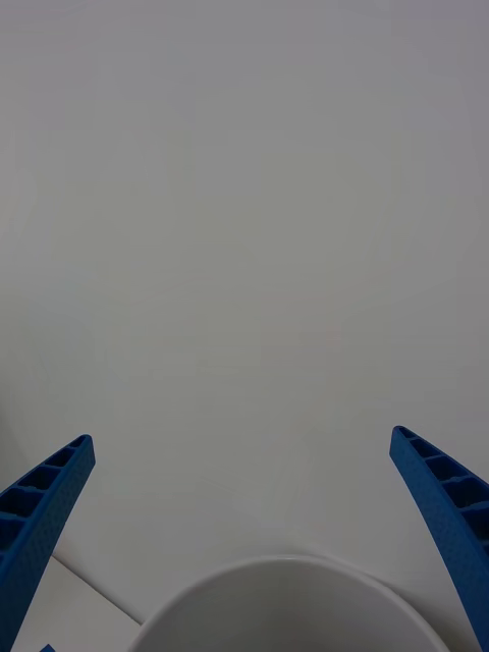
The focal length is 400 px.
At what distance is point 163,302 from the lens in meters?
0.34

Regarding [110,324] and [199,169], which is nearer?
[199,169]

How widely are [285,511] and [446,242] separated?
0.762ft

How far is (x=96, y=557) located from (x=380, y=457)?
1.566ft

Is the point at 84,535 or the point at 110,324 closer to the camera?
the point at 110,324

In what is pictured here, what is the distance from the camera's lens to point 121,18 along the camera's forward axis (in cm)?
29.8

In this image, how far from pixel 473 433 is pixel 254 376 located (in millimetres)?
148

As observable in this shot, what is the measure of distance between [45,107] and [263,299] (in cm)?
29.0

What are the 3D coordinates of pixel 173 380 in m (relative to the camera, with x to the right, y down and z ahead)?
(-0.060, 0.046, 0.360)

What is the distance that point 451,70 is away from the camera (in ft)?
0.62

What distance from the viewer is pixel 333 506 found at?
29.0 cm

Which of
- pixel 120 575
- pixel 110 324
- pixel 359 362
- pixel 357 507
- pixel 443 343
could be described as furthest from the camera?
pixel 120 575

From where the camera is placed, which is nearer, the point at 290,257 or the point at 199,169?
the point at 290,257

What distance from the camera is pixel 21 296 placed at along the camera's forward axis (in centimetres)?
48.4

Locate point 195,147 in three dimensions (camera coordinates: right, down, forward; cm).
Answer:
(-3.3, -13.1, 28.8)

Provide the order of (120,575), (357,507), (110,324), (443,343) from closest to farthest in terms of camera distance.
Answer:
(443,343) → (357,507) → (110,324) → (120,575)

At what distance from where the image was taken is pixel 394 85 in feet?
0.68

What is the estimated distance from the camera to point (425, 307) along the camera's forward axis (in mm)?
222

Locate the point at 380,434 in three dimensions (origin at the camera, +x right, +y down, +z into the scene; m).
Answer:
(0.090, 0.068, 0.256)

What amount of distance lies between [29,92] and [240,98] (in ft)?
0.82

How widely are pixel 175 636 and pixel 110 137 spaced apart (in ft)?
1.27

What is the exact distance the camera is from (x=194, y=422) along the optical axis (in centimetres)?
35.7

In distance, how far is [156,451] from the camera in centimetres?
40.2
